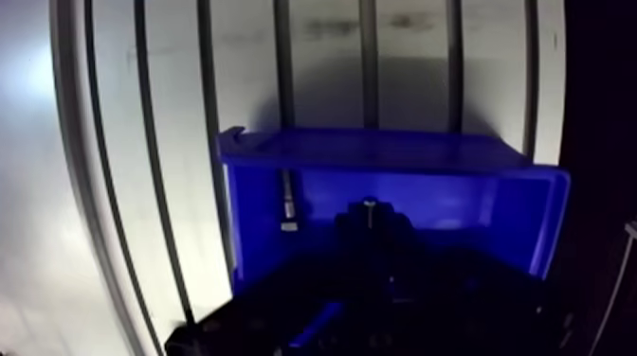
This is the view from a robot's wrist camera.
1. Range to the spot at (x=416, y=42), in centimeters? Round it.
Approx. 19 cm
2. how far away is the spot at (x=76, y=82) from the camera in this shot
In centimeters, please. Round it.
Approx. 24 cm
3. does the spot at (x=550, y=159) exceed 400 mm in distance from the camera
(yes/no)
No
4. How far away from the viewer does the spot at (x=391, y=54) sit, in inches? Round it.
Approx. 8 in
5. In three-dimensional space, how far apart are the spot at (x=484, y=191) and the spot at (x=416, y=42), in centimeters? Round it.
Approx. 10 cm
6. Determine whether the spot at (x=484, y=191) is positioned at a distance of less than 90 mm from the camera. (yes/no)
No
